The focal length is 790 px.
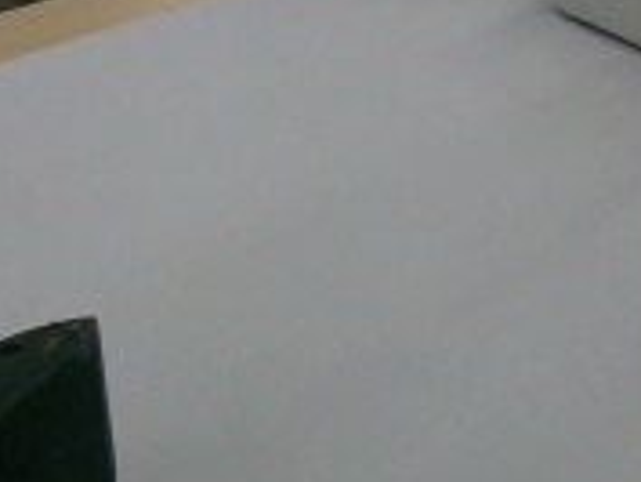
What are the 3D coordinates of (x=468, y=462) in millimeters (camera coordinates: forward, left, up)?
(219, -43, -64)

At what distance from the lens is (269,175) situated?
1.072ft

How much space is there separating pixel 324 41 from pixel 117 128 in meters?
0.12

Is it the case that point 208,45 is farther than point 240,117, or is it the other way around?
point 208,45

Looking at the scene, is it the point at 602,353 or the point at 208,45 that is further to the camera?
the point at 208,45

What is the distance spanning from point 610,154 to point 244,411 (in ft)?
0.66

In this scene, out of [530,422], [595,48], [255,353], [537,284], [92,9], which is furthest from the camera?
[92,9]

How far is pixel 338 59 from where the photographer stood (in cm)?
40.1

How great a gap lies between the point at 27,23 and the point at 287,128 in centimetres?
20.7

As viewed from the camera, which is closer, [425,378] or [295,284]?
[425,378]

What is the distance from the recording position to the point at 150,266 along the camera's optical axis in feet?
0.94

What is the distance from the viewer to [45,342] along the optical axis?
8.8cm

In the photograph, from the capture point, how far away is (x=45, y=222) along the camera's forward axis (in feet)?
1.00

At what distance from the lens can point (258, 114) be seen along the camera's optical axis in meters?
0.36

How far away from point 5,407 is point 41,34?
426mm

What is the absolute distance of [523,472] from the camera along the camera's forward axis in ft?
0.71

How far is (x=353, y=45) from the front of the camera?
0.41m

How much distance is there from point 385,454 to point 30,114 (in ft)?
0.77

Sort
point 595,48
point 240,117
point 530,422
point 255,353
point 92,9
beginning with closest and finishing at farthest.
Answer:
point 530,422, point 255,353, point 240,117, point 595,48, point 92,9

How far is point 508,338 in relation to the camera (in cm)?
25.6

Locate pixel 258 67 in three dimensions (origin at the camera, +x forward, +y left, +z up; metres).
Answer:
(0.396, 0.029, 0.085)

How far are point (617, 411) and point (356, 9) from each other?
0.947 ft

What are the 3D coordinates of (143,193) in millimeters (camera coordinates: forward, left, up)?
(319, 68, 18)
